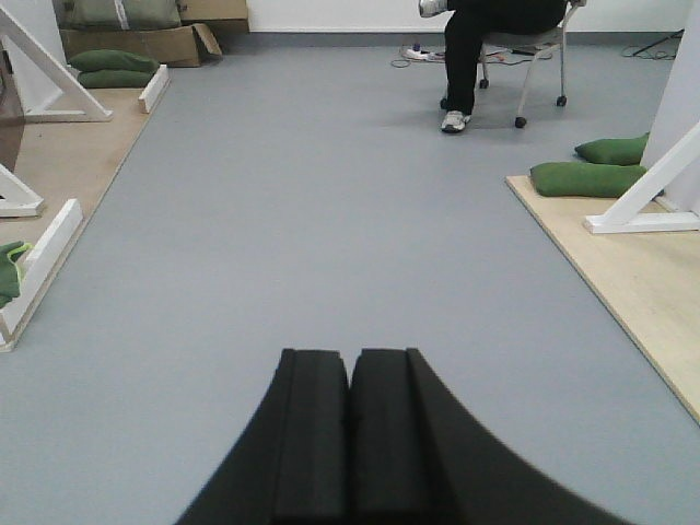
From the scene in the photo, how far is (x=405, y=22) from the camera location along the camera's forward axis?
4147 millimetres

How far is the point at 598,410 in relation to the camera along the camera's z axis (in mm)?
1250

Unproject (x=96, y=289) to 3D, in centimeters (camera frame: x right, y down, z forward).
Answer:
(-73.3, 12.9, 159.4)

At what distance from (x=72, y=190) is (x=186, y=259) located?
69.2cm

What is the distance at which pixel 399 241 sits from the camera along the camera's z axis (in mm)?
1856

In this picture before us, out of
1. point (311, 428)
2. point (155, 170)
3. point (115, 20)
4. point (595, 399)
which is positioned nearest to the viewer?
point (311, 428)

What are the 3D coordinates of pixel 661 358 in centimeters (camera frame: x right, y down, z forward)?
(78.5, 28.5, 137.9)

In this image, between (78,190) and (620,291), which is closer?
(620,291)

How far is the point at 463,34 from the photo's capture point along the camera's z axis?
8.454ft

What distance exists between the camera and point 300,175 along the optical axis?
2.277 metres

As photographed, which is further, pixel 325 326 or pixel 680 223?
pixel 680 223

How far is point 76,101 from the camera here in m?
2.643

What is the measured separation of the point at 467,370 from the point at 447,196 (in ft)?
3.102

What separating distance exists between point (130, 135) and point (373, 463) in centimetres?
272.5

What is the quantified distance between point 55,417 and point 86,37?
2962mm

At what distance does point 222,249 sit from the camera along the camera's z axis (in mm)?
1788

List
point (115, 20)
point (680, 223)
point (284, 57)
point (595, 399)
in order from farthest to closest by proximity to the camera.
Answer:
point (284, 57) > point (115, 20) > point (680, 223) > point (595, 399)

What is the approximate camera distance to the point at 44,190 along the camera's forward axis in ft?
6.838

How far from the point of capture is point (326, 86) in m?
3.335

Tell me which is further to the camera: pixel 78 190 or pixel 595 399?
pixel 78 190

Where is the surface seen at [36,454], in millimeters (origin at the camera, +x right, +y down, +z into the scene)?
(-640, 430, 1125)

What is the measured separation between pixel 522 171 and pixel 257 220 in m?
1.172

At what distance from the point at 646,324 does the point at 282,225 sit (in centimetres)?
116.5
